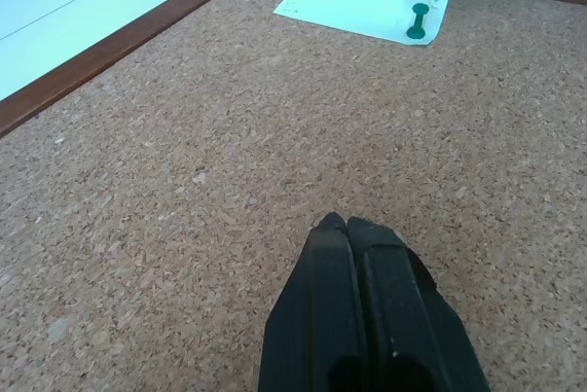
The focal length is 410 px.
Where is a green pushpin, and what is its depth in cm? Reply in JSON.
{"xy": [418, 23], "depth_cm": 16.5}
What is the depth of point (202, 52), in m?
0.170
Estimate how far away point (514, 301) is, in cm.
9.2
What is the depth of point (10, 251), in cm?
11.1
